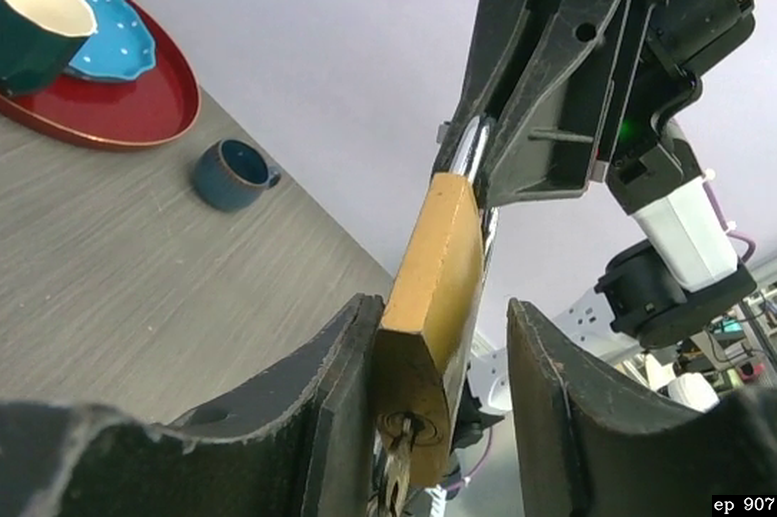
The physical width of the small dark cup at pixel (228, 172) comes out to 9.7 cm.
